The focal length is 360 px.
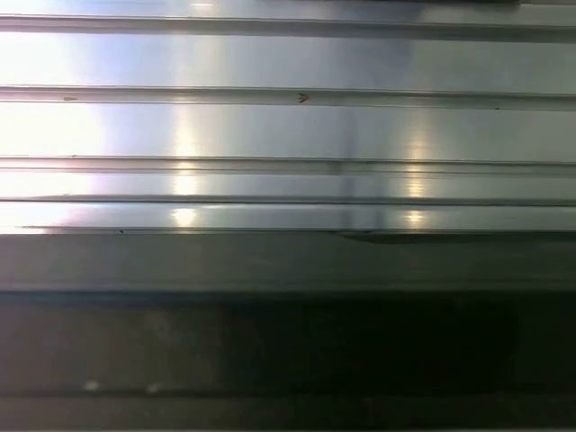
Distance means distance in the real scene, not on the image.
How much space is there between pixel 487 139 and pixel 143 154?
201 millimetres

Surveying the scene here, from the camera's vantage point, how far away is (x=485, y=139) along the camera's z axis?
209mm

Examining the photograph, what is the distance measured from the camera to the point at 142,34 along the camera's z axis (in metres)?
0.20

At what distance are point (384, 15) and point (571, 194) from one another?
0.15 metres

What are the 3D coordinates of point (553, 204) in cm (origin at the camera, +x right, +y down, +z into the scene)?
(16.4, -0.9, 21.7)

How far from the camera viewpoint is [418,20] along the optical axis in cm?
20.5

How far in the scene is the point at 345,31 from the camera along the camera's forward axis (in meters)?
0.20

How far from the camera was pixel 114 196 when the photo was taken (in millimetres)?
207

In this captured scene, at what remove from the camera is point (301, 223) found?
0.702 ft

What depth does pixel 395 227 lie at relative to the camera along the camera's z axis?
8.47 inches

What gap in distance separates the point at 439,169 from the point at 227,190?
4.98 inches

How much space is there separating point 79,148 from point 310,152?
132 millimetres

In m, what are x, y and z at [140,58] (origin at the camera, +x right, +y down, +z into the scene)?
(-0.082, -0.092, 0.201)

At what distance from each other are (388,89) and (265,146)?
0.08 meters

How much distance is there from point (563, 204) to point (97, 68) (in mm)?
288

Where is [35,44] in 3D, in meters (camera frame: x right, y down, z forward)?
(-0.141, -0.099, 0.199)

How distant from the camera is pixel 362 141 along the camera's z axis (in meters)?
0.21

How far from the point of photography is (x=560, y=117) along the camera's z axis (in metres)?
0.21
